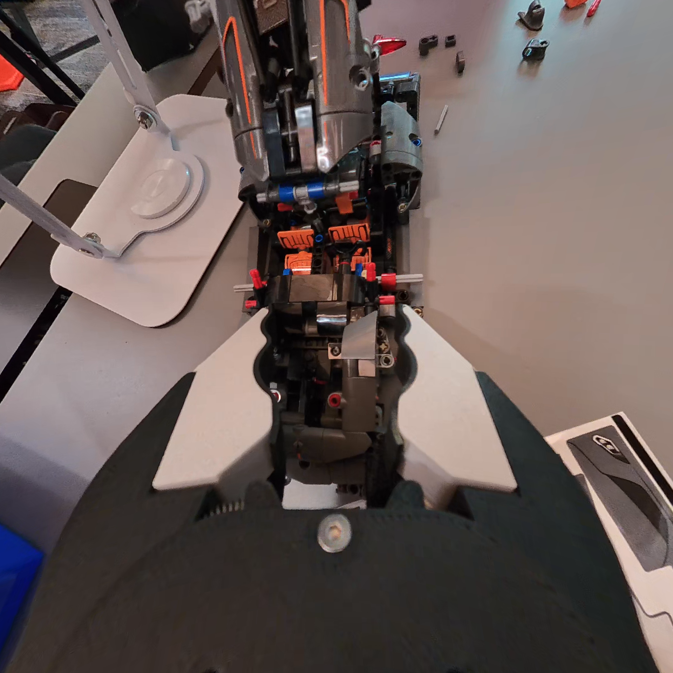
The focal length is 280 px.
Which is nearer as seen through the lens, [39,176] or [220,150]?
[220,150]

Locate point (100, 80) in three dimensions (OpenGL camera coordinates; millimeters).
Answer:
(-287, 313, -344)

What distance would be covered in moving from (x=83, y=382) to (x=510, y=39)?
1.412ft

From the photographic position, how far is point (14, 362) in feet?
0.812

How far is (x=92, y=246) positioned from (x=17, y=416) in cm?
14.9

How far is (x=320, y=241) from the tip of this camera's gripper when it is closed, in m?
0.042

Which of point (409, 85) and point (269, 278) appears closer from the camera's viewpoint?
point (269, 278)

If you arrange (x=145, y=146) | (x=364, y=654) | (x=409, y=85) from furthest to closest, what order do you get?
1. (x=145, y=146)
2. (x=409, y=85)
3. (x=364, y=654)

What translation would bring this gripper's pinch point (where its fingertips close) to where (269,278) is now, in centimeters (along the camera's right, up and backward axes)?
(-3.8, 1.7, -0.8)

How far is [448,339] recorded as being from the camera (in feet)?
0.556

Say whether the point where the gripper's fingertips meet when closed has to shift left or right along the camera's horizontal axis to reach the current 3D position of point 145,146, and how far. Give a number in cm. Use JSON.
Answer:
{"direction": "left", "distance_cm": 18.8}

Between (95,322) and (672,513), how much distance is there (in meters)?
0.380

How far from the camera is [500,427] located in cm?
7.2

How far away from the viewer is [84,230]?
0.870 feet

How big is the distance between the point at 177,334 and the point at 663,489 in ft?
0.959

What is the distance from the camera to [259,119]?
12.8 cm

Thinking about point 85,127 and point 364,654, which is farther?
point 85,127

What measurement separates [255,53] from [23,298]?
309mm

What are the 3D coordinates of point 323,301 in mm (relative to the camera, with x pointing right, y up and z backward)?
(-7, 18, -144)

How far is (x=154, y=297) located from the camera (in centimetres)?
22.5

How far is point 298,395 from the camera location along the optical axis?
0.146 m

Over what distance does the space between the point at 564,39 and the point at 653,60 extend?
0.060m

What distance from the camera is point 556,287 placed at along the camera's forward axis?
0.538ft

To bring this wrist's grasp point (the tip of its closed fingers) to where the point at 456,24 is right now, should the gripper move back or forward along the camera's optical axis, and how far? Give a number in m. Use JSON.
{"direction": "forward", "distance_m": 0.087}

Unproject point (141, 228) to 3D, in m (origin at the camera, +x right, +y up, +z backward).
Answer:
(-0.169, 0.093, -0.244)

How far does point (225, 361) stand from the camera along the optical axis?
0.095m

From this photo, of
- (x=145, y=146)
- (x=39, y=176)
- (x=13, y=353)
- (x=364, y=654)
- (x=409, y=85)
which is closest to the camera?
(x=364, y=654)
